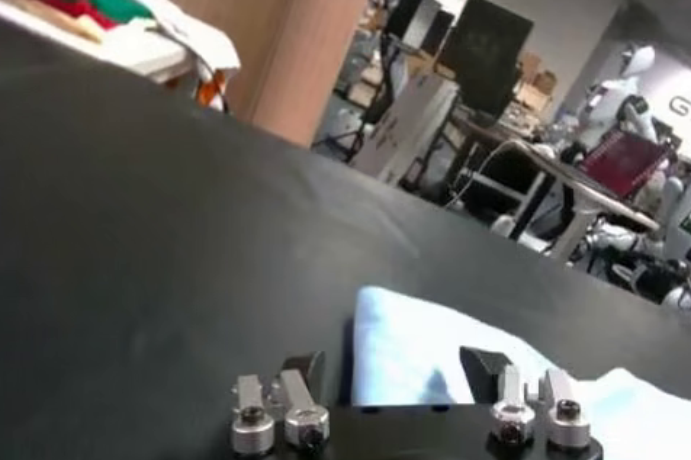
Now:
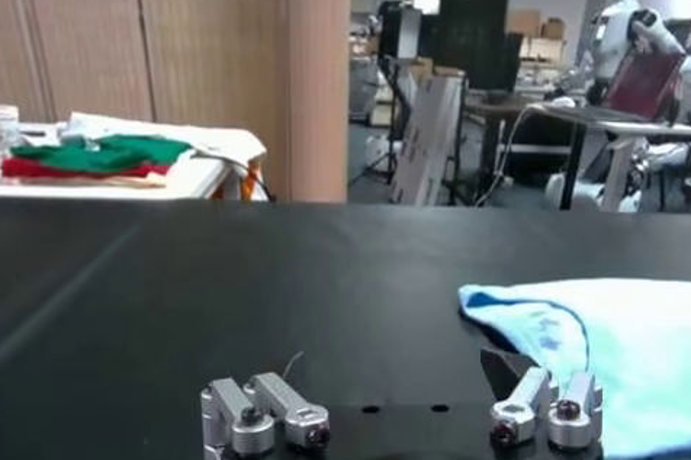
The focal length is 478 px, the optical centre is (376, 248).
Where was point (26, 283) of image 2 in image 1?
out of view
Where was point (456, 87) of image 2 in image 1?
[450, 93]
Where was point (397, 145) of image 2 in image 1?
[368, 127]
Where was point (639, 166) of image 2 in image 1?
[589, 237]
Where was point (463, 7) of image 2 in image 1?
[488, 18]
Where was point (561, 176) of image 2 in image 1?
[510, 219]
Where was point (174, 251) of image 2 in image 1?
[75, 121]
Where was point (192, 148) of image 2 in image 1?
[153, 19]
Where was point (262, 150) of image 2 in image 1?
[235, 64]
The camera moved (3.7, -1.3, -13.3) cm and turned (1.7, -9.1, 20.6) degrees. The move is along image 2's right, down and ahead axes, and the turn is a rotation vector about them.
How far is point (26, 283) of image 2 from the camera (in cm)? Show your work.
In image 1: out of view, so can't triangulate
Depth: about 43.8 cm
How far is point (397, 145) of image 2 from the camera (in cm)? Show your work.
In image 1: (368, 127)
Lens distortion: small
Corrected for the turn = (368, 127) rotated by (-1.7, 9.1, -20.6) degrees = (403, 138)
Disparity in y = 138 - 145 = -7 px, too small to triangulate
Depth: about 395.2 cm
